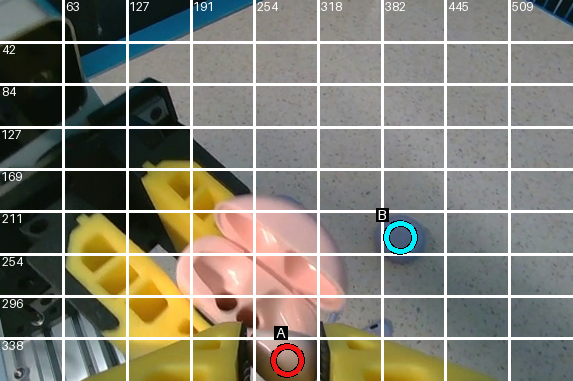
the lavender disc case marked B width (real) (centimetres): 5.1
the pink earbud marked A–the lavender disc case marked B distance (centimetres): 34.5
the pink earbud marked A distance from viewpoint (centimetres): 8.2
